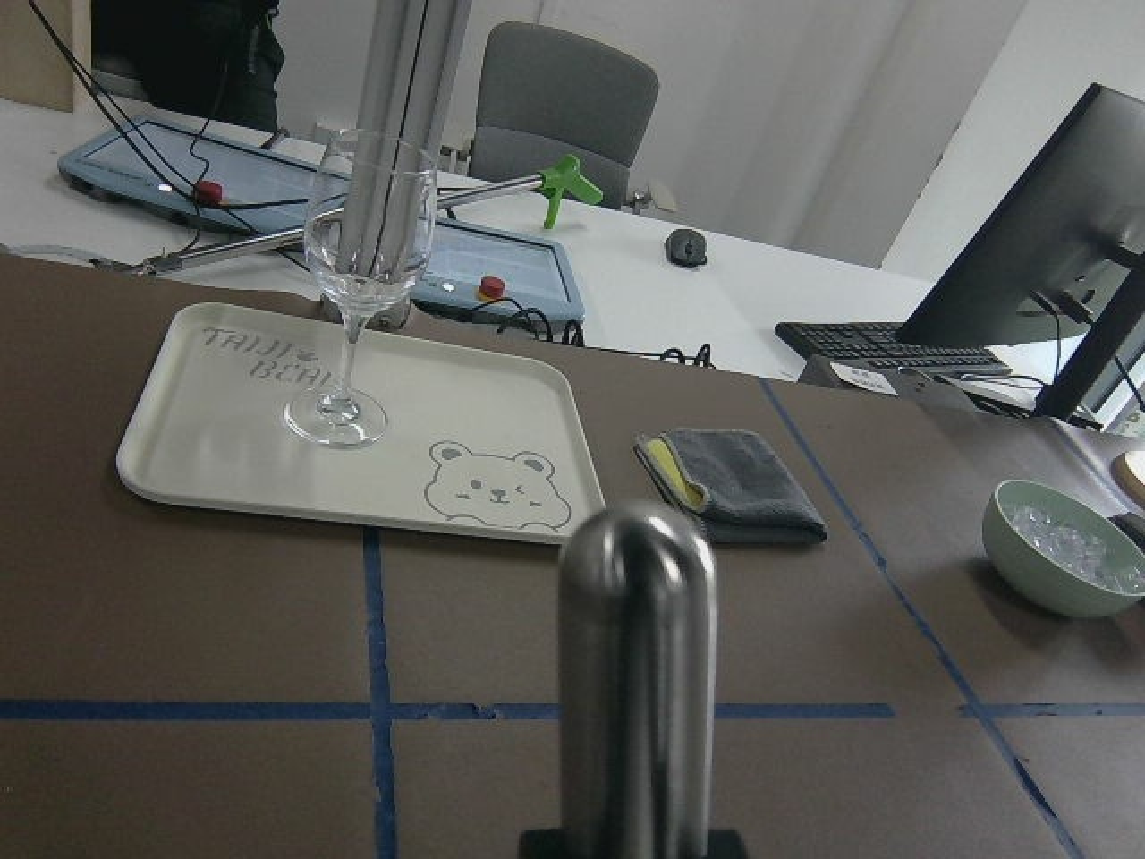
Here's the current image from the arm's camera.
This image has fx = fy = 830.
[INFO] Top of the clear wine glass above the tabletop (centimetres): 19
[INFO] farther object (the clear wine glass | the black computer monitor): black computer monitor
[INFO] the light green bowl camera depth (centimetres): 64
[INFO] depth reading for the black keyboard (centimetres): 128
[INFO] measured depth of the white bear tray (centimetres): 61
